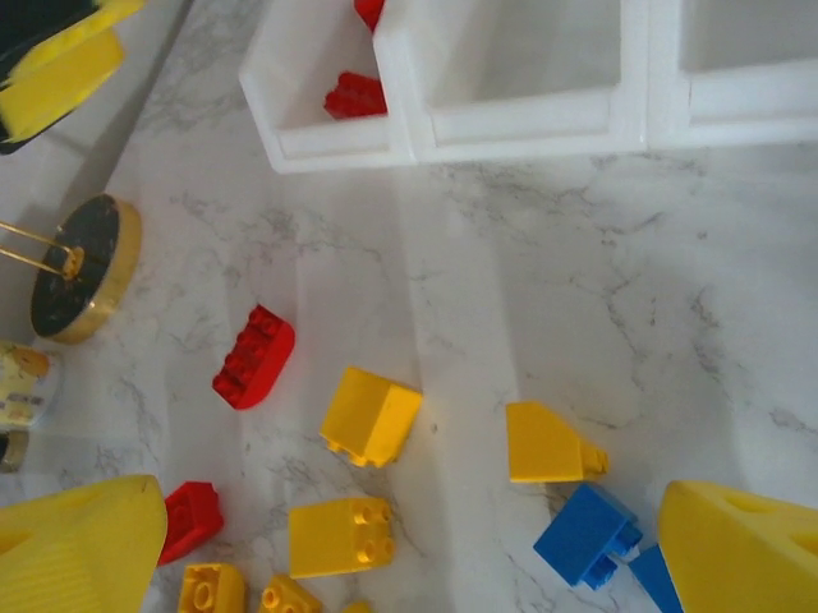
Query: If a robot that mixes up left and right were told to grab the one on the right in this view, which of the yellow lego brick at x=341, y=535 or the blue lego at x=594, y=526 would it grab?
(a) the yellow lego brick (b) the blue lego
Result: a
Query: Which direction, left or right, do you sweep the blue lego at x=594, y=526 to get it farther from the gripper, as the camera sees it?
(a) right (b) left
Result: a
